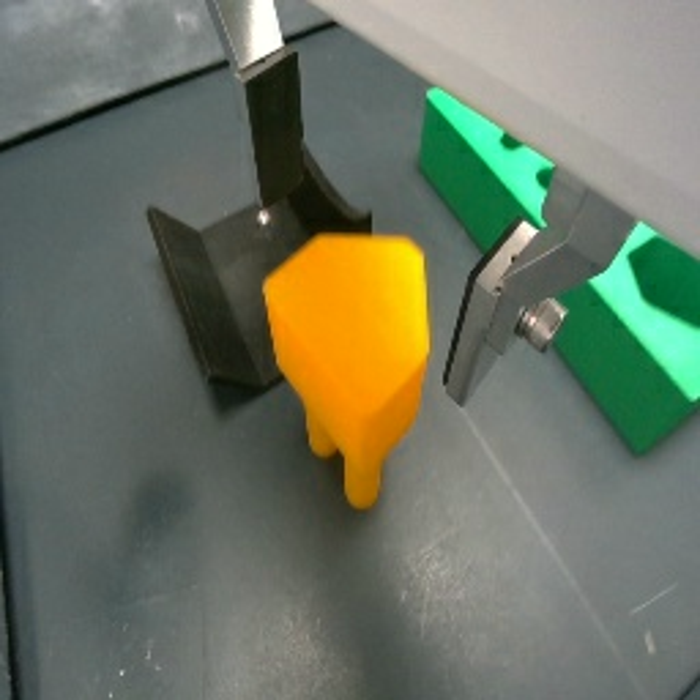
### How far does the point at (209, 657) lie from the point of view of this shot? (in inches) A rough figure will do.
Roughly 8 inches.

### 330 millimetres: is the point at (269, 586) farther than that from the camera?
no

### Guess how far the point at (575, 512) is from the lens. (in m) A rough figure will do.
0.23 metres or so.

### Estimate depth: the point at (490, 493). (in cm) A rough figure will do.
24 centimetres from the camera.

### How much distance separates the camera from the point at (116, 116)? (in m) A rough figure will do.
The point at (116, 116) sits about 0.40 metres away.

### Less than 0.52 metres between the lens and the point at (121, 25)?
yes

